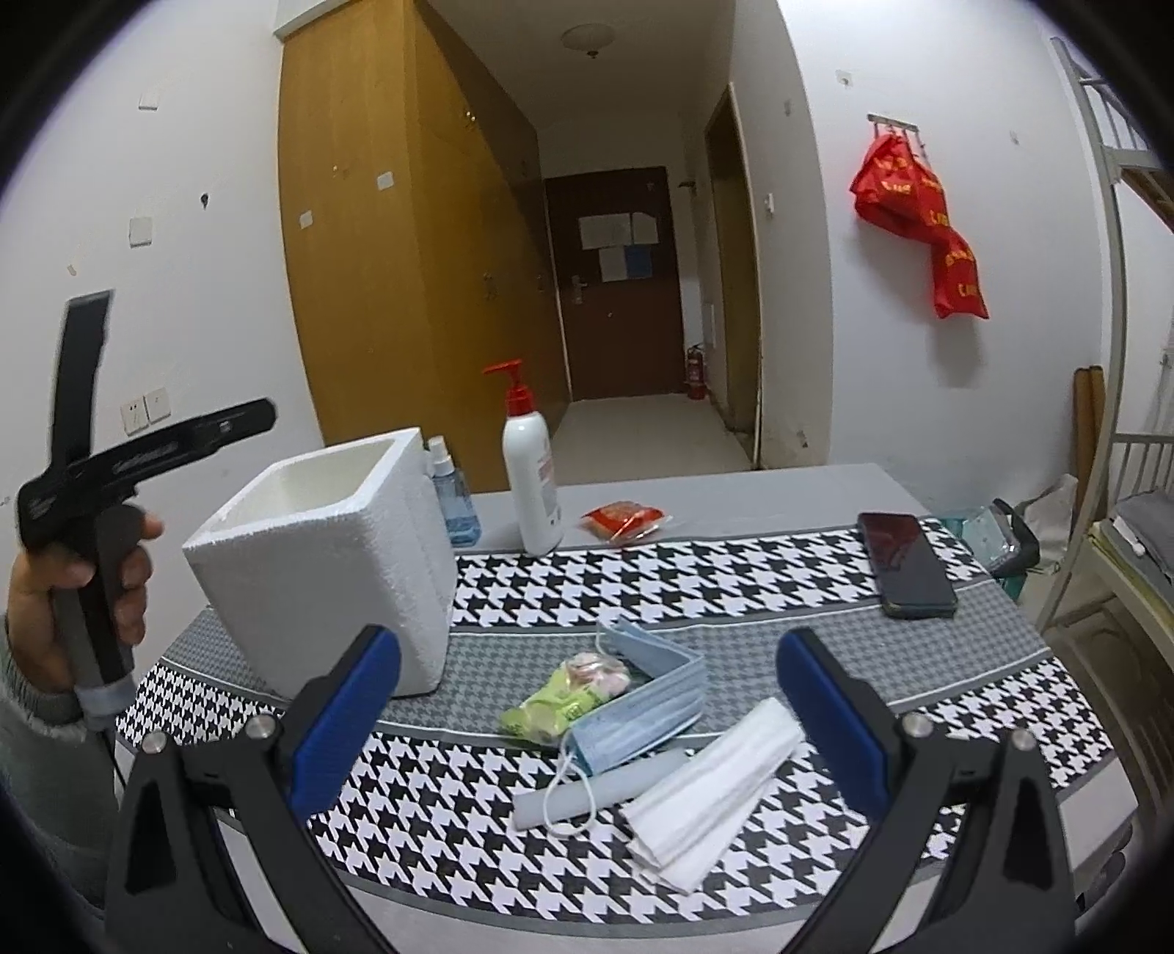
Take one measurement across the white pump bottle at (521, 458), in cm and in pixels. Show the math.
Actual size ≈ 4.9 cm
Opposite edges: (504, 462), (551, 452)
Apparent size = √((551 - 504)² + (462 - 452)²) = 48 px
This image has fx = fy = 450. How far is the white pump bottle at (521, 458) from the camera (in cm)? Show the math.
Depth = focal length · actual size / apparent size = 450 · 4.9 / 48 = 45.9 cm
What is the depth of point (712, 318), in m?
3.062
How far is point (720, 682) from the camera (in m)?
0.294
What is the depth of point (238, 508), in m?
0.296
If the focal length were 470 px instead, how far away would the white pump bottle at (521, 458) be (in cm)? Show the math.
Depth = focal length · actual size / apparent size = 470 · 4.9 / 48 = 48.0 cm
